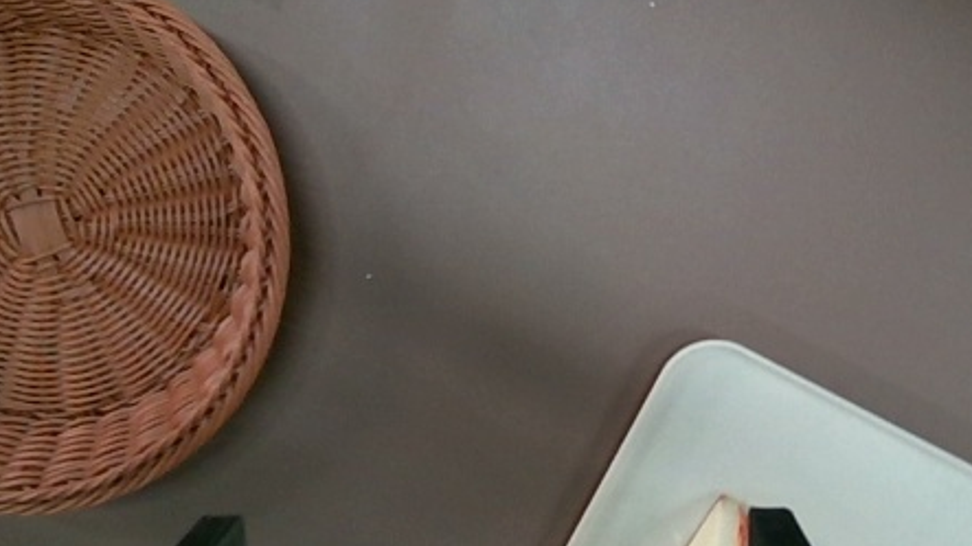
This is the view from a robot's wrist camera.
Estimate how far the tray at (880, 485) sits to the left or right of the gripper tips. Round it.
Answer:
right: 20cm
Along the tool's pointing axis, how far past the tip is the tray at (880, 485)? Round it.
Answer:
31cm
how far left or right do the fingers have to go to be in line with the basket at (34, 220)
Round it.
Answer:
left: 28cm
What's the remaining forward stroke to the basket at (34, 220)? Round it.
Answer:
31cm
How much do I need to move up or down, in my own frame, to center the gripper on the tray at (880, 485)? Round it.
Answer:
down: 16cm
